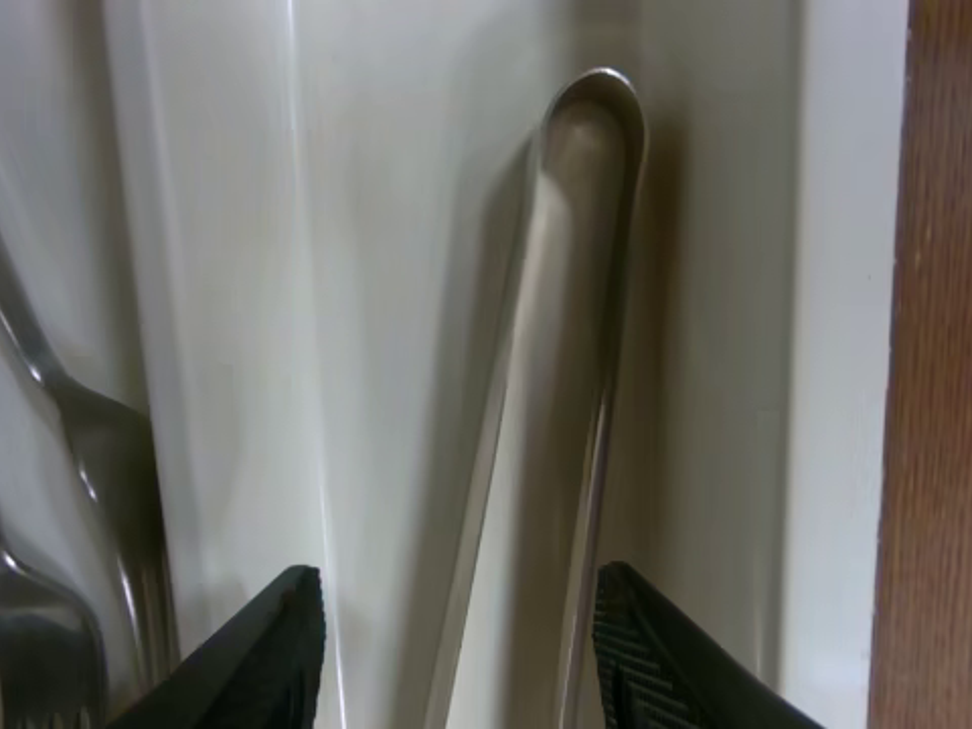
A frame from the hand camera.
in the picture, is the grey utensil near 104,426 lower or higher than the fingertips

higher

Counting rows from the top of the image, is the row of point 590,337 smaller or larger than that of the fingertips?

smaller

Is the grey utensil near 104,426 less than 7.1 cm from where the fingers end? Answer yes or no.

no

